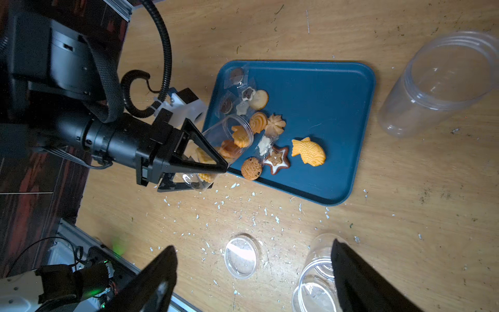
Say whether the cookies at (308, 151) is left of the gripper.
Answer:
no
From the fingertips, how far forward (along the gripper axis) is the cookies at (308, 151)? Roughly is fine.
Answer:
roughly 19 cm
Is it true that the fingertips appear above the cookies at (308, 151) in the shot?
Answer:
no
